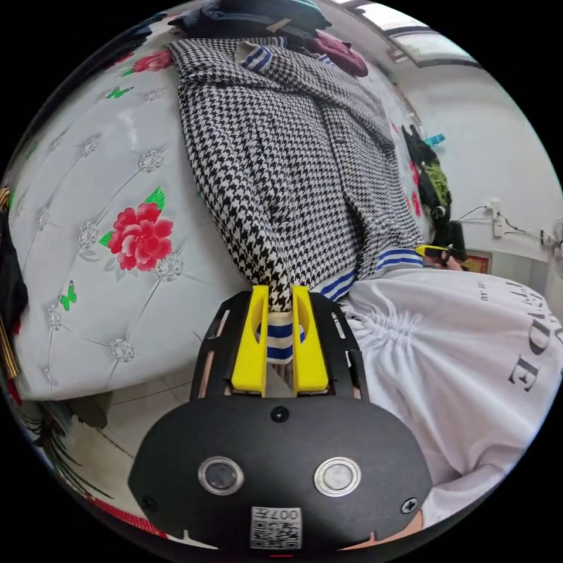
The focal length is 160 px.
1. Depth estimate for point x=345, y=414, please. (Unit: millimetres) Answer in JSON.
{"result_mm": 44}
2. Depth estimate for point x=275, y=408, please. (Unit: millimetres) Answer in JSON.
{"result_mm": 47}
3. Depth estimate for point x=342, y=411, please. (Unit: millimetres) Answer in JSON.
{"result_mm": 45}
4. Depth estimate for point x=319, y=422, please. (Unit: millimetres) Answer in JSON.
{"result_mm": 42}
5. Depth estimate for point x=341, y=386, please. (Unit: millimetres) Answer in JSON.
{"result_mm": 60}
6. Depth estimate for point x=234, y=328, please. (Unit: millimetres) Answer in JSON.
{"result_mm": 84}
